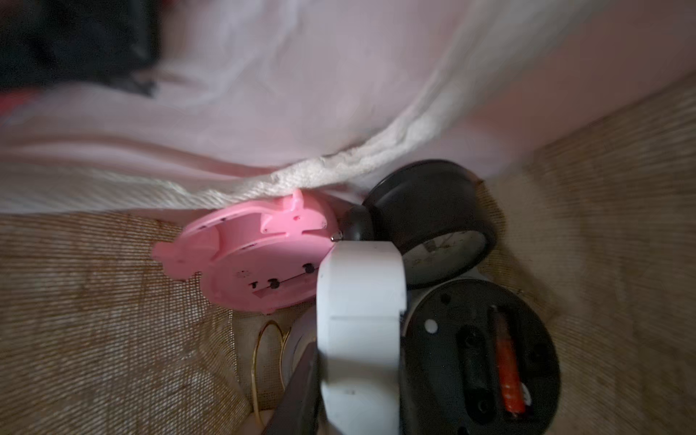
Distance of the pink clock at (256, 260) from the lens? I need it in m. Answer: I'd estimate 0.149 metres.
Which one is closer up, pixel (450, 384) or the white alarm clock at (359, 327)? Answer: The white alarm clock at (359, 327) is in front.
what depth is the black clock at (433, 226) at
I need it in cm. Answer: Close to 13.8 centimetres.
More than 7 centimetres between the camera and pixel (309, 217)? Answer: yes
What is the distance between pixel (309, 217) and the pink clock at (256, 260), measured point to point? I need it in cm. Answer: I'd say 4.6 centimetres.
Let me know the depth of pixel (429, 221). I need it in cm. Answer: Around 14.0 centimetres.
